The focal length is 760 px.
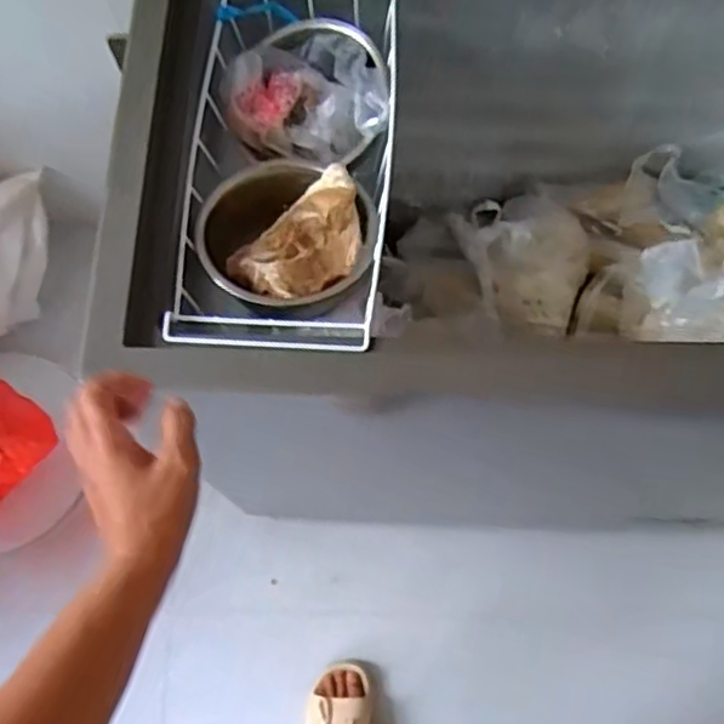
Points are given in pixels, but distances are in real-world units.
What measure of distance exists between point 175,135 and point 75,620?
0.477 metres

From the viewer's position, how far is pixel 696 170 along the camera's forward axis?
1.098 metres

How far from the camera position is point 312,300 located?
2.340ft

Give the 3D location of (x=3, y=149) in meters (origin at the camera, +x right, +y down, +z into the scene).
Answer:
(-0.644, -0.381, 1.343)

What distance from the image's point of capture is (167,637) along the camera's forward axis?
128.6 centimetres

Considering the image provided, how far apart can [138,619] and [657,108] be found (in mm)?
919

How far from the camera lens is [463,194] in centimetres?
117.9

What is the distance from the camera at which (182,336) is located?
2.189ft

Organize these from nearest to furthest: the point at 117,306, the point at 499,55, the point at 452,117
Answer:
the point at 117,306
the point at 499,55
the point at 452,117

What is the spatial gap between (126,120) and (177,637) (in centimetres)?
91.8

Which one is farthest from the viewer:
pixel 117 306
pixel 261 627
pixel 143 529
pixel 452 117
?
pixel 261 627

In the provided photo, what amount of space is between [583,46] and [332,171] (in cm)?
37.9

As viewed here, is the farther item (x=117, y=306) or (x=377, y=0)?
(x=377, y=0)

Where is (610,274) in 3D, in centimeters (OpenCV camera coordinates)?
(34.0, -11.9, 105.0)

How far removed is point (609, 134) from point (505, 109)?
0.557 feet

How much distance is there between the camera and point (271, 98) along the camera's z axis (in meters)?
0.773

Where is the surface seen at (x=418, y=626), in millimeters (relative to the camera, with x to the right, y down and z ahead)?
(100, 467, 1328)

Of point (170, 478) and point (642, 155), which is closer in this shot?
point (170, 478)

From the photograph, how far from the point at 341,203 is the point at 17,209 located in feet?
2.961

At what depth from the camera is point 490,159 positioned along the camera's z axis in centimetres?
114.4

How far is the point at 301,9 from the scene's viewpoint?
2.660 feet

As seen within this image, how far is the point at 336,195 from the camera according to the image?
2.402 feet
